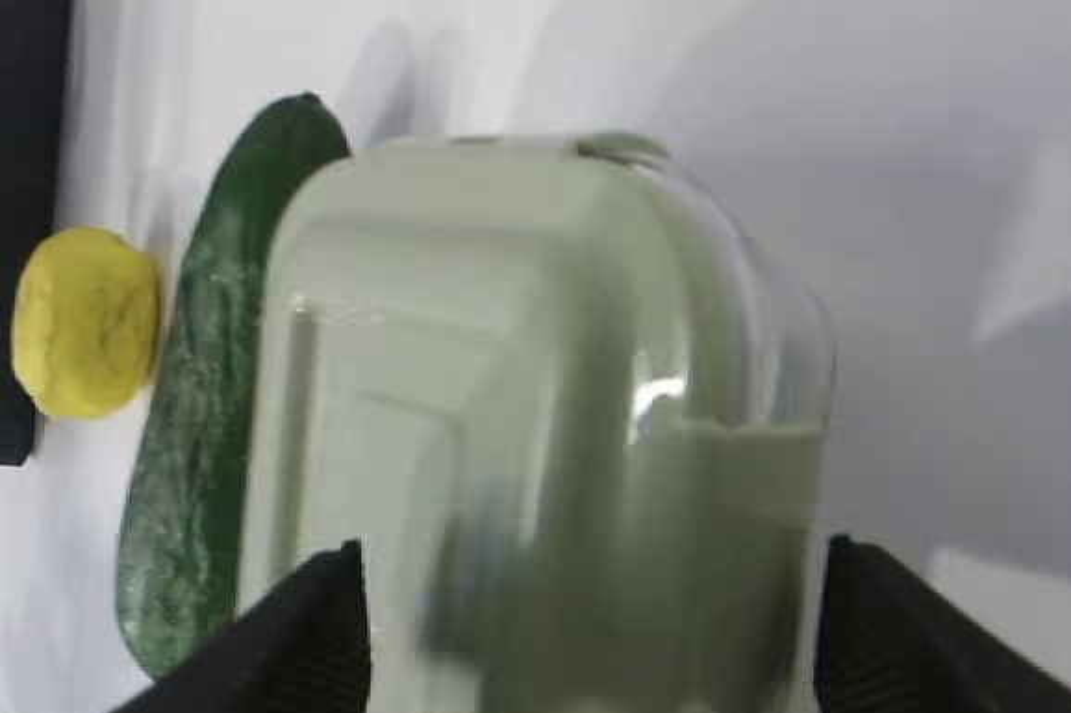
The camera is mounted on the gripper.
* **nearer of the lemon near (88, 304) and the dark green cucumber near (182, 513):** dark green cucumber
